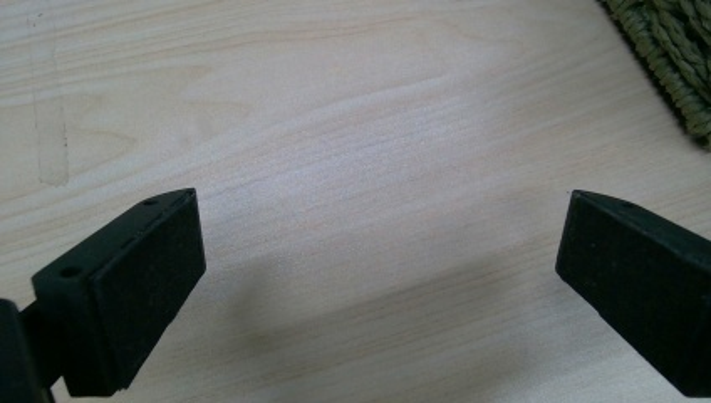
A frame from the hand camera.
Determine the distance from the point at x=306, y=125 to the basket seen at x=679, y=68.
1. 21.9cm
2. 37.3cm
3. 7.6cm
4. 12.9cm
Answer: 4.
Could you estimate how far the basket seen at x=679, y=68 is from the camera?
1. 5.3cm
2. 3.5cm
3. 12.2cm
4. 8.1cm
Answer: 3.
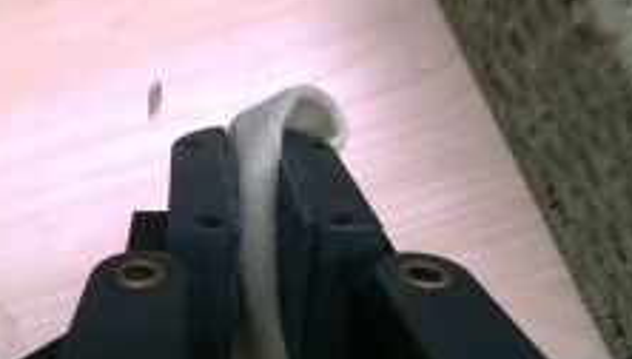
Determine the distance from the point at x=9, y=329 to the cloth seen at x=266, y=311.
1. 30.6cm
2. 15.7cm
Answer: 2.
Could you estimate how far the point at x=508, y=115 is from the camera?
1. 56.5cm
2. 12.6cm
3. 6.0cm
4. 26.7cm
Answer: 4.
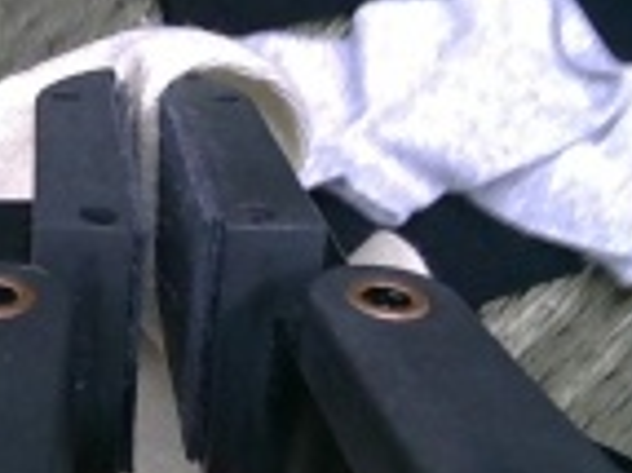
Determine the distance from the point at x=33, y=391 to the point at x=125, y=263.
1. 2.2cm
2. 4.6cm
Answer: 1.
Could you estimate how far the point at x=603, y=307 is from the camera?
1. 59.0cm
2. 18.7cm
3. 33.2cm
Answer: 3.
